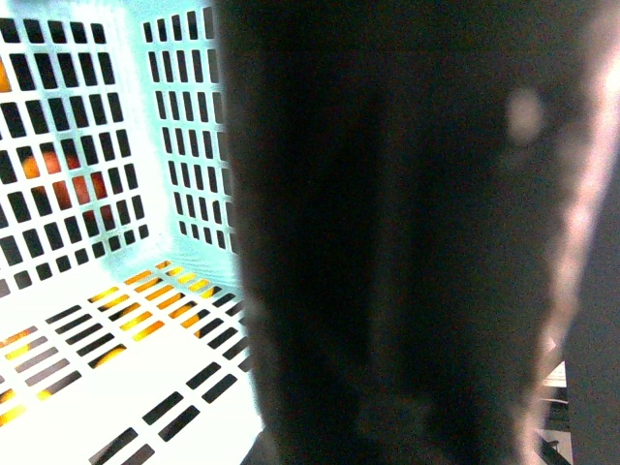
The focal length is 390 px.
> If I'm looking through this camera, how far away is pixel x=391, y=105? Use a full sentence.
From the viewpoint of this photo, pixel x=391, y=105 is 79 mm away.
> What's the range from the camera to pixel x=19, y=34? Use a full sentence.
The camera is separated from pixel x=19, y=34 by 236 mm.
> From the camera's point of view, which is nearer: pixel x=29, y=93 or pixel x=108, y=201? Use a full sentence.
Of pixel x=29, y=93 and pixel x=108, y=201, the camera is closer to pixel x=29, y=93.
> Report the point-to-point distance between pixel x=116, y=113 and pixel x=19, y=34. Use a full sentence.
distance from pixel x=116, y=113 to pixel x=19, y=34 is roughly 72 mm
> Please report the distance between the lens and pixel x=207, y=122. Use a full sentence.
The camera sees pixel x=207, y=122 at a depth of 283 mm.
